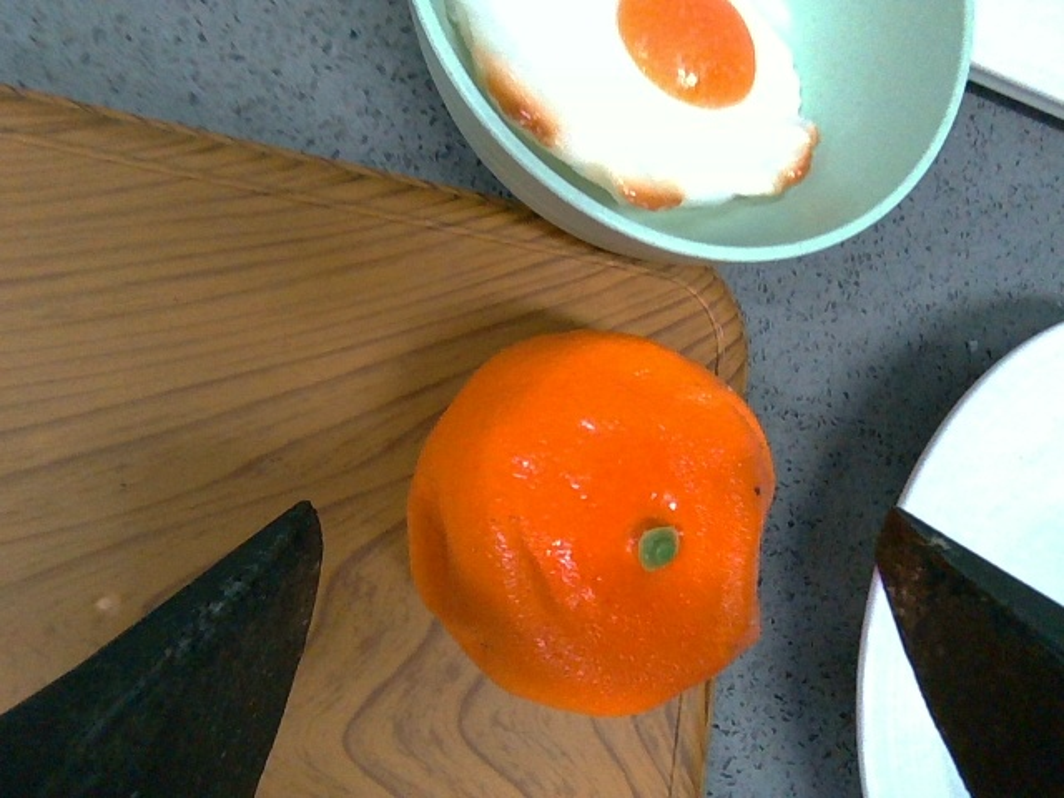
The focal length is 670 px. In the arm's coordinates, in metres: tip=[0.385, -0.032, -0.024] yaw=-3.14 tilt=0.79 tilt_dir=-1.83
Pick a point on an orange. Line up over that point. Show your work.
Orange: at (592, 486)
Where the gripper would land: (587, 530)
Offset right in the picture ≈ 0.001 m
Offset up in the picture ≈ 0.007 m
Picture right, in the arm's axes = (cos(yaw), sin(yaw)) = (cos(-3.14), sin(-3.14)) = (-1.000, -0.002)
Picture up, in the arm's axes = (-sin(yaw), cos(yaw)) = (0.002, -1.000)
Move = offset right * picture right + offset up * picture up = 0.001 * (-1.000, -0.002) + 0.007 * (0.002, -1.000) = (-0.001, -0.007) m
Target = tip + move = (0.385, -0.032) + (-0.001, -0.007) = (0.384, -0.039) m
Length of the move = sqrt((-0.001)^2 + (-0.007)^2) = 0.007 m
Lined up to begin with (within 0.02 m)? 0.007 < 0.02, so yes
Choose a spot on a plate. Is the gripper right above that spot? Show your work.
Plate: at (985, 486)
Where the gripper would land: (587, 530)
Offset right in the picture ≈ 0.136 m
Offset up in the picture ≈ 0.018 m
Picture right, in the arm's axes = (cos(yaw), sin(yaw)) = (cos(-3.14), sin(-3.14)) = (-1.000, -0.002)
Picture up, in the arm's axes = (-sin(yaw), cos(yaw)) = (0.002, -1.000)
Move = offset right * picture right + offset up * picture up = 0.136 * (-1.000, -0.002) + 0.018 * (0.002, -1.000) = (-0.136, -0.018) m
Target = tip + move = (0.385, -0.032) + (-0.136, -0.018) = (0.249, -0.050) m
Length of the move = sqrt((-0.136)^2 + (-0.018)^2) = 0.137 m
Lined up (within 0.02 m)? 0.137 >= 0.02, so no
